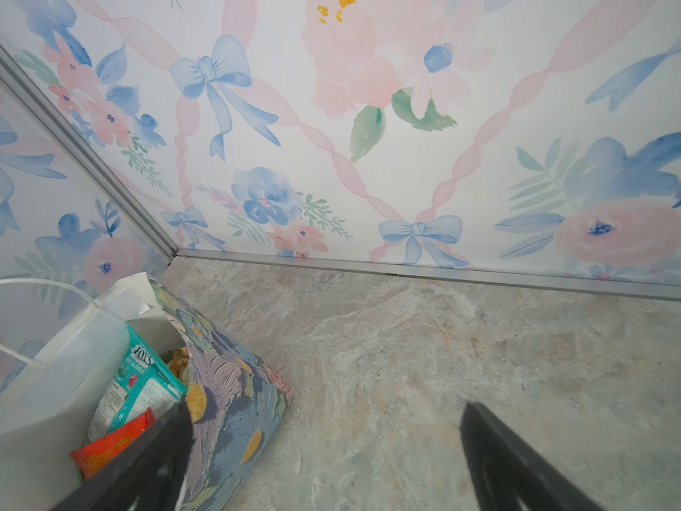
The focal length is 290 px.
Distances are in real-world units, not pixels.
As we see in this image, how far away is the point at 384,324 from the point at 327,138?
30.5 cm

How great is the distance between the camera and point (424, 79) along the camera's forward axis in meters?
0.356

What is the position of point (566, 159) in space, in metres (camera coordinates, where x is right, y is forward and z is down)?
(0.285, 0.376, -0.113)

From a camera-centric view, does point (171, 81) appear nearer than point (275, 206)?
Yes

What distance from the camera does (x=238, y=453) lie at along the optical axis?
0.300 meters

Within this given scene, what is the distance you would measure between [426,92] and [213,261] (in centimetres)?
59.6

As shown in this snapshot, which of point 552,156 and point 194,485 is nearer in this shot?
point 194,485

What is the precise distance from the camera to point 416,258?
57.4 centimetres

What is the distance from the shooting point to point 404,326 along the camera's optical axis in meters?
0.492

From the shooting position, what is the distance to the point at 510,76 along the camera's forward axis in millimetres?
331

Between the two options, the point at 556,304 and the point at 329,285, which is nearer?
the point at 556,304

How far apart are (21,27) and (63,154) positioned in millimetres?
216

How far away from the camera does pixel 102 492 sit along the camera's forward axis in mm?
56

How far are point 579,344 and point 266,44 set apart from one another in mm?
577

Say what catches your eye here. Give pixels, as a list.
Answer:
- red pack (112,446)

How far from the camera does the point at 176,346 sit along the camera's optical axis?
0.374 m

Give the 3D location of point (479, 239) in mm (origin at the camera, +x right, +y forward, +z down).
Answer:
(236, 502, -25)

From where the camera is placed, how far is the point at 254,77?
409mm
